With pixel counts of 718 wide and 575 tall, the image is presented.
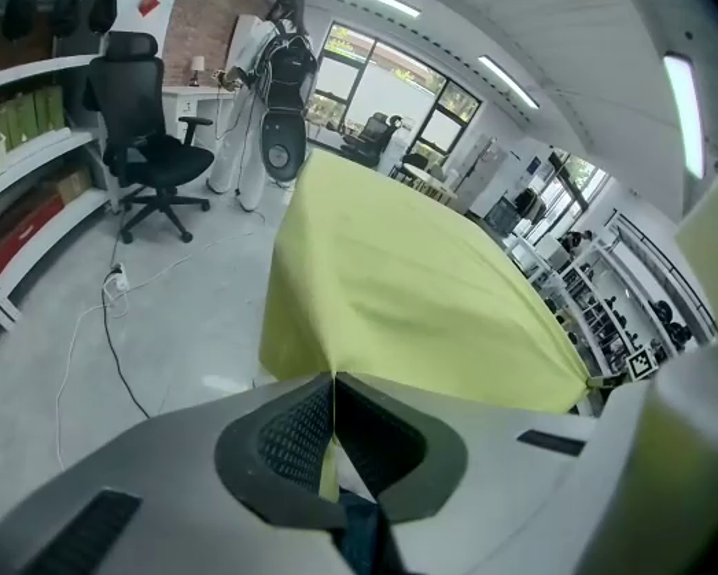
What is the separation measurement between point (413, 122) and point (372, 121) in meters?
1.12

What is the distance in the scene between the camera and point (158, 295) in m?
0.98

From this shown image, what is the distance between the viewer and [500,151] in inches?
189.28

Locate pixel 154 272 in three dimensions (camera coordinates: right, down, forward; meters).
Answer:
(-1.366, -0.085, 1.037)

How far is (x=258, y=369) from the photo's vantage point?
1.06 m

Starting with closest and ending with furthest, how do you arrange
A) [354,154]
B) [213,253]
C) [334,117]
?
[213,253] → [354,154] → [334,117]

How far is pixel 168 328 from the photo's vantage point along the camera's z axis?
913mm

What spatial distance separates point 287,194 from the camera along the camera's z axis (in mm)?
2414

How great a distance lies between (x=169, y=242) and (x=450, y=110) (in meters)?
7.19

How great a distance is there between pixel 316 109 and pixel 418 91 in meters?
2.82

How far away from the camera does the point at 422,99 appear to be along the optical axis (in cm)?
449.2

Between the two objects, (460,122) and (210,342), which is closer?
(210,342)

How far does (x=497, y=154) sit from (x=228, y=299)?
7.18 m

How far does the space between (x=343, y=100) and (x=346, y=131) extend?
83.7 centimetres

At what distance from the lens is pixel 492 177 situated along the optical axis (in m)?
5.39

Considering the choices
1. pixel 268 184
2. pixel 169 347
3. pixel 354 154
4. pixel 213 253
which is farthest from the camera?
pixel 354 154

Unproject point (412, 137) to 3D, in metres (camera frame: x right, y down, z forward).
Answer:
(1.651, -4.309, 5.273)

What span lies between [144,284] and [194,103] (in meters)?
2.33

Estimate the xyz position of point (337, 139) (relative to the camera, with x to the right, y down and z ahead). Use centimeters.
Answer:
(-51.5, -400.1, 490.2)

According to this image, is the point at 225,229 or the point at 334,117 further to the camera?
the point at 334,117

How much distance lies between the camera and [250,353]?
110.0cm

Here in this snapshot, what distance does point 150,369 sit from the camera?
74.2 cm

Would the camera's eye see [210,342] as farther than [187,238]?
No
